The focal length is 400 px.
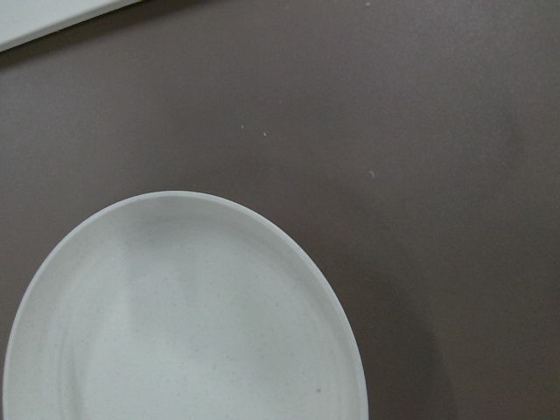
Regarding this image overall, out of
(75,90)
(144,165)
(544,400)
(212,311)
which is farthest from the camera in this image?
(75,90)

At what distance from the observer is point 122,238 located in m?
0.229

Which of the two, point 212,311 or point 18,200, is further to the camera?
point 18,200

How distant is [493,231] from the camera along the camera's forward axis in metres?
0.188

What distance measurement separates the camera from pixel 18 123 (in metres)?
0.283

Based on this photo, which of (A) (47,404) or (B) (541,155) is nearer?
(B) (541,155)

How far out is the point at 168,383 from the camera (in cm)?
22.1

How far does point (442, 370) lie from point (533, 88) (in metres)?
0.139

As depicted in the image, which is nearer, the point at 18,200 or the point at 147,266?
the point at 147,266

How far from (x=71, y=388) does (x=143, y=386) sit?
4.6 cm

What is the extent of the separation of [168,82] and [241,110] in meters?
0.055

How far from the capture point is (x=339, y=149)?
0.214 meters

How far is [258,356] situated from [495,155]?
0.153m

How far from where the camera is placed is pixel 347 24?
0.221m

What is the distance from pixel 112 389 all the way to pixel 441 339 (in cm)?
18.1

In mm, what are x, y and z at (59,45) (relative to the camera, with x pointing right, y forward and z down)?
(-154, 281, -114)

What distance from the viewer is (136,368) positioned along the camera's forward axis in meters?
0.228

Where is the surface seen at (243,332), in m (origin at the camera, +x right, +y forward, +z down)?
(-0.020, 0.212, 0.065)

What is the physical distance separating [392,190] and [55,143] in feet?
0.723

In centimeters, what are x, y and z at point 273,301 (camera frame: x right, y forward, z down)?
(-0.4, 20.7, 4.8)

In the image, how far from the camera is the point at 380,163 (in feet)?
0.678

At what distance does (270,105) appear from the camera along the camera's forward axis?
22.9 cm

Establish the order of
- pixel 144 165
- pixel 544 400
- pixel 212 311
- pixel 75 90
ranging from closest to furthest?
1. pixel 544 400
2. pixel 212 311
3. pixel 144 165
4. pixel 75 90
